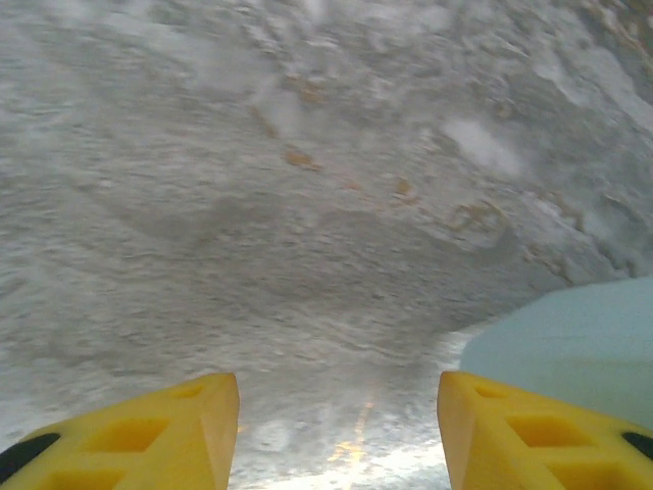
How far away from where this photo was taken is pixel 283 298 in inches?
4.65

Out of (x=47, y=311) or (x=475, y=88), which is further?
(x=475, y=88)

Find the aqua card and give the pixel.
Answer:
(571, 346)

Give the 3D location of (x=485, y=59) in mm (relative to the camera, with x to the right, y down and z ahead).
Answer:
(52, -62, 133)

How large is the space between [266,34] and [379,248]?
71 mm

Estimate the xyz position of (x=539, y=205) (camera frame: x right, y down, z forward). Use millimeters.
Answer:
(74, -14, 143)

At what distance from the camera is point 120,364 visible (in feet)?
0.349

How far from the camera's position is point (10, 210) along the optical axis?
9.8cm

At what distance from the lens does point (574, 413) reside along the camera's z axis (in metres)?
0.069

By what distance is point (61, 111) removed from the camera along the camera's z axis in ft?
0.327

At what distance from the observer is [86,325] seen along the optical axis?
104mm

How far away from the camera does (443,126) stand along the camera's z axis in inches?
5.12

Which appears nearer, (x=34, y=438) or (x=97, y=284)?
(x=34, y=438)

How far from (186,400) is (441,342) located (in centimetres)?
8.7

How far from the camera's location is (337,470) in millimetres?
126

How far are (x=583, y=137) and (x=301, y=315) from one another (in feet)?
0.400

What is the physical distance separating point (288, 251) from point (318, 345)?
30mm

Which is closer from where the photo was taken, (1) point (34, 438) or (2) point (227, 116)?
(1) point (34, 438)
